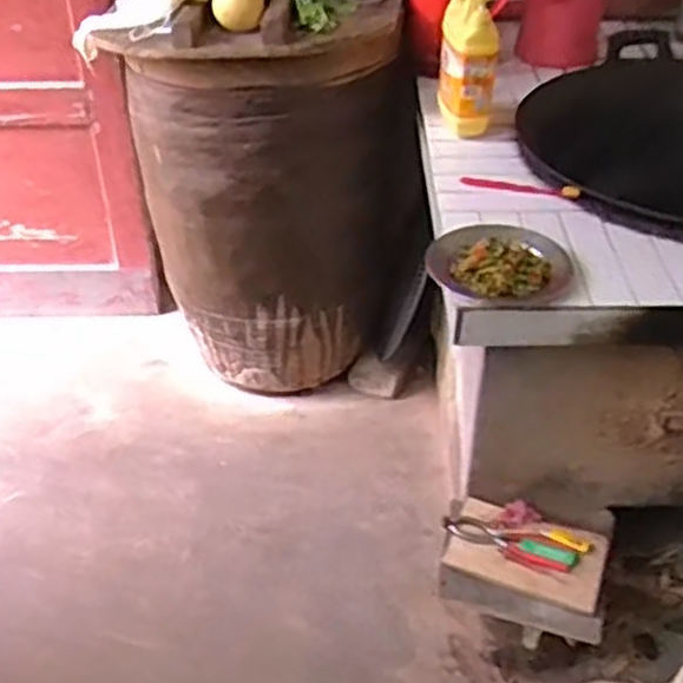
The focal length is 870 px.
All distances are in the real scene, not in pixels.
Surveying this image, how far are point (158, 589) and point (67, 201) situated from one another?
888mm

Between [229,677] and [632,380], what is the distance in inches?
30.64

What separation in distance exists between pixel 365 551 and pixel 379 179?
71.7 centimetres

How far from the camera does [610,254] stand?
46.80 inches

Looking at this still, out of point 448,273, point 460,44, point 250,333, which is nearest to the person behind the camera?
point 448,273

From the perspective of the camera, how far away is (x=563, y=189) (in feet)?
4.208

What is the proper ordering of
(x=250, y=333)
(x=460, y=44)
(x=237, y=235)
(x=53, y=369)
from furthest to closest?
1. (x=53, y=369)
2. (x=250, y=333)
3. (x=237, y=235)
4. (x=460, y=44)

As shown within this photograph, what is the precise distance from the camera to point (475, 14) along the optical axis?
1.276 metres

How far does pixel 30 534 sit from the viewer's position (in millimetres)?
1606

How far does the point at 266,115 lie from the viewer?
57.11 inches

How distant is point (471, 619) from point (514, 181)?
0.738 m

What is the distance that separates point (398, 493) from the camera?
5.747ft

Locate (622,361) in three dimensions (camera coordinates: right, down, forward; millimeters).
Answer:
(393, 28, 1233)

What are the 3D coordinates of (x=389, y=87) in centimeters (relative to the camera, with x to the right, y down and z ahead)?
(8.6, -45.5, 156.1)

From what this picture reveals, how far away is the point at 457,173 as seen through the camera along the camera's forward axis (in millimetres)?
1335

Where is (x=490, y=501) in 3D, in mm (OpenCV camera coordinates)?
(246, 266, 1450)

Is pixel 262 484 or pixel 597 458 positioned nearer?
pixel 597 458

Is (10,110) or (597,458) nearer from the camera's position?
(597,458)

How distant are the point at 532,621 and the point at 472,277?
0.552m

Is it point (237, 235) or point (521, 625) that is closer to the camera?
point (521, 625)

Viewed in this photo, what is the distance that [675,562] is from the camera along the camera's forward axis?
162.7 cm

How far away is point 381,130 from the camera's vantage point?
1624 millimetres

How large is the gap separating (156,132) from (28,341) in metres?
0.803
